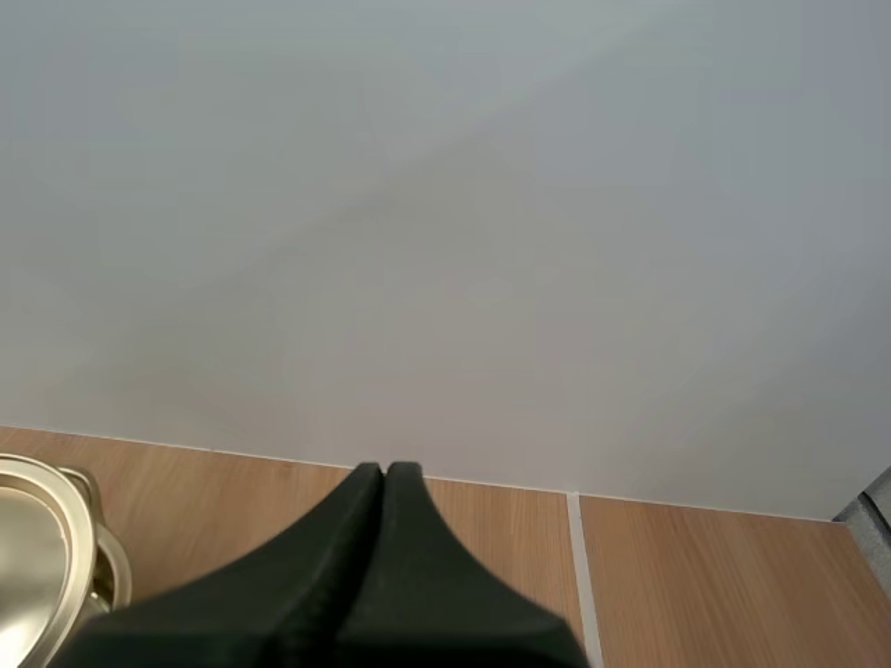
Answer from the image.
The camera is 42.9 cm above the table.
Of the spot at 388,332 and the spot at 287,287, the spot at 388,332 is lower.
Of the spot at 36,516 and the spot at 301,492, the spot at 36,516 is higher.
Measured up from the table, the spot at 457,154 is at 31.9 cm.
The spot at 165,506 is 0.0 cm above the table.
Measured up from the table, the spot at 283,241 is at 24.7 cm.
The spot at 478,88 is 35.6 cm above the table.
